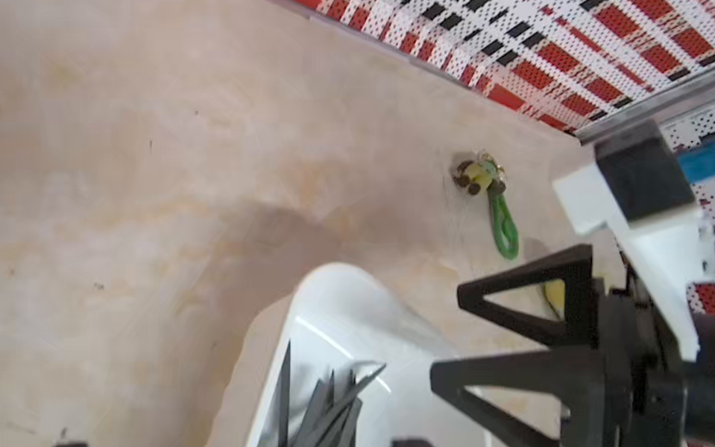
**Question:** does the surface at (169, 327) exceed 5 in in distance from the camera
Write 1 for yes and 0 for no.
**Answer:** 1

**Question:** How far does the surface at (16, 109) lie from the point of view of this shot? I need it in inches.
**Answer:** 9.8 in

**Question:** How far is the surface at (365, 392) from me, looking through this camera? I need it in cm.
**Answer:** 37.7 cm

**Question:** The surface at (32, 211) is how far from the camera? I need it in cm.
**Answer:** 24.1 cm

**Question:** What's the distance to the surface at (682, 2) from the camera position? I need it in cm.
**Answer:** 65.0 cm

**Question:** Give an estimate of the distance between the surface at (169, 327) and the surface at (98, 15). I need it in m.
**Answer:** 0.205 m

